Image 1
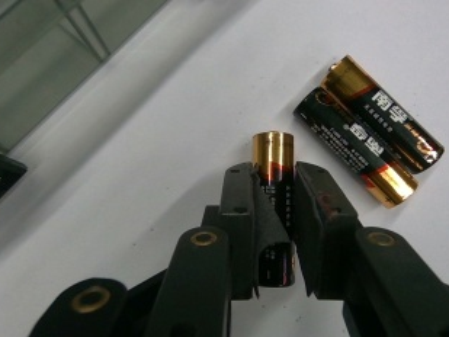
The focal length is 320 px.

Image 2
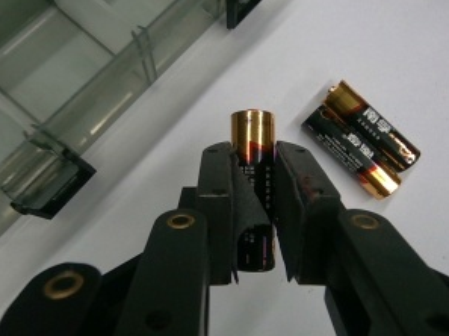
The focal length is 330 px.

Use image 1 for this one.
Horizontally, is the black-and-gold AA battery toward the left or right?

right

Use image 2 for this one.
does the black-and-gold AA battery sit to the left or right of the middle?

right

